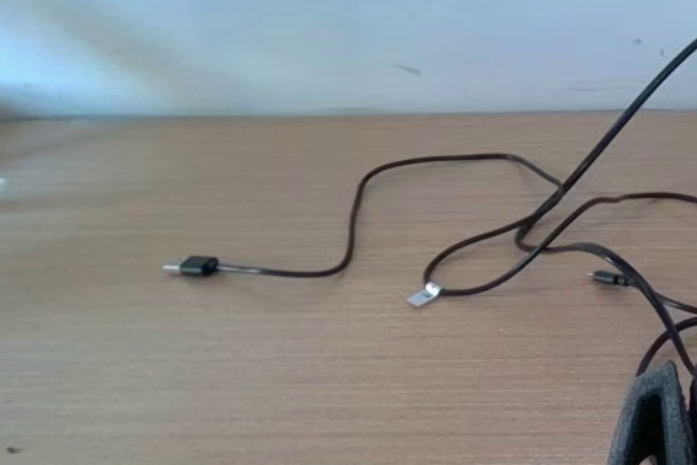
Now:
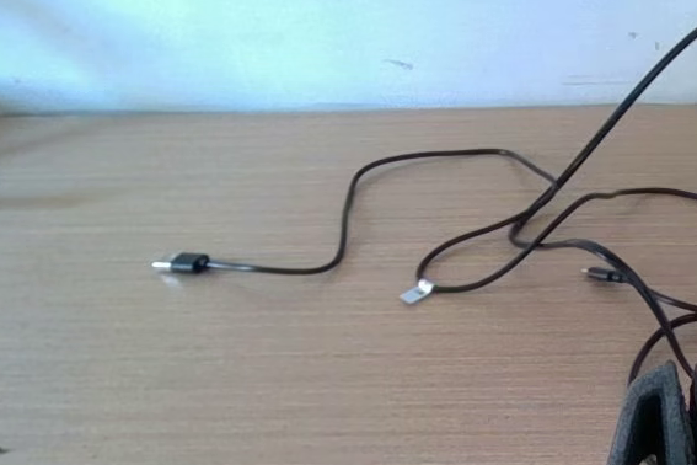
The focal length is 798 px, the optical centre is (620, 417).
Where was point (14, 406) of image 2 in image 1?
[25, 406]
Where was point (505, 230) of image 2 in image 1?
[512, 234]
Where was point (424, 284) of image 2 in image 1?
[431, 287]
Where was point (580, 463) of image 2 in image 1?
[586, 464]
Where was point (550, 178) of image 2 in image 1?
[556, 183]
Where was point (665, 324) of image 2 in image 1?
[671, 327]
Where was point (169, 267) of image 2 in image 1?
[178, 270]
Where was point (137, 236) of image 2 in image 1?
[147, 239]
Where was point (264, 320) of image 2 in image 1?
[273, 322]
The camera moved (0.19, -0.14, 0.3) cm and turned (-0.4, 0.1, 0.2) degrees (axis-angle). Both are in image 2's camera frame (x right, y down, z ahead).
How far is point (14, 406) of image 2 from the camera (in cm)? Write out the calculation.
Match in image 1: (25, 406)
Lens distortion: too large to triangulate
Depth by eye: about 39.7 cm
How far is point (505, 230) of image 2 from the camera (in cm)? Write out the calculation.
Match in image 1: (512, 234)
Lens distortion: small
Corrected for the turn = (512, 234) rotated by (0.4, -0.1, -0.2) degrees = (510, 228)
Disparity in x = 510 - 505 = 5 px, too small to triangulate
Depth by eye: about 49.0 cm
